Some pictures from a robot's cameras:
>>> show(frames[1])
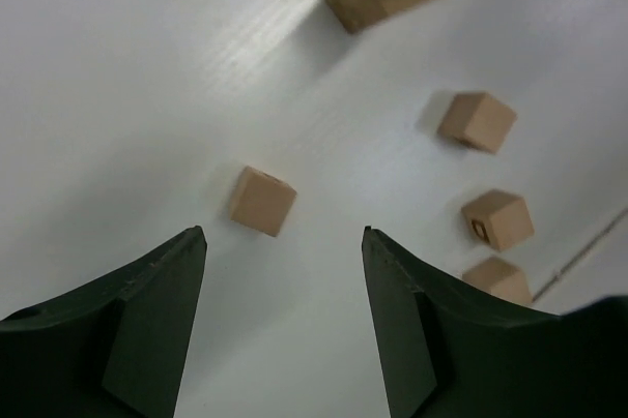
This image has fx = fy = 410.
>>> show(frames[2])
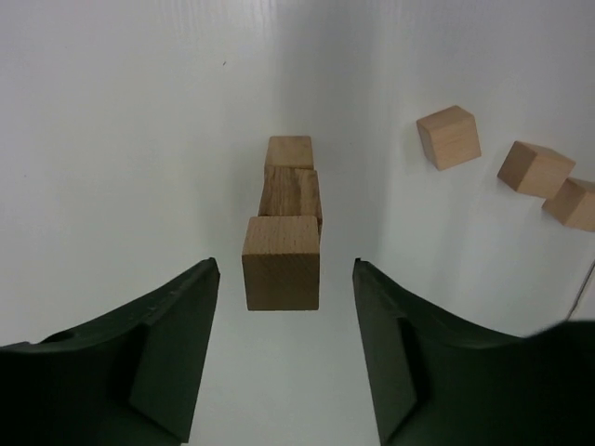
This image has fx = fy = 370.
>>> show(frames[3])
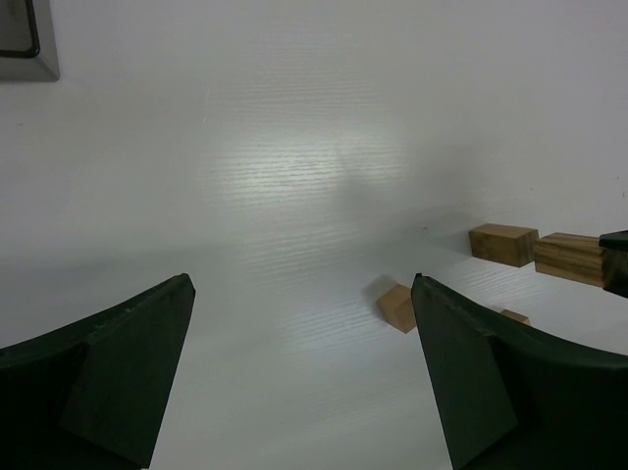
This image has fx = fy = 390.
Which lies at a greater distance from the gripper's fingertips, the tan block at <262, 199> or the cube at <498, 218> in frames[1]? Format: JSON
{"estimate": "cube"}

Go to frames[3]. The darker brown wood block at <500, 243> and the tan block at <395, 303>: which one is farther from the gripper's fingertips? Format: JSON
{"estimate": "darker brown wood block"}

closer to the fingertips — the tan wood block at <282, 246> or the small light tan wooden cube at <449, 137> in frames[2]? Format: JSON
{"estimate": "tan wood block"}

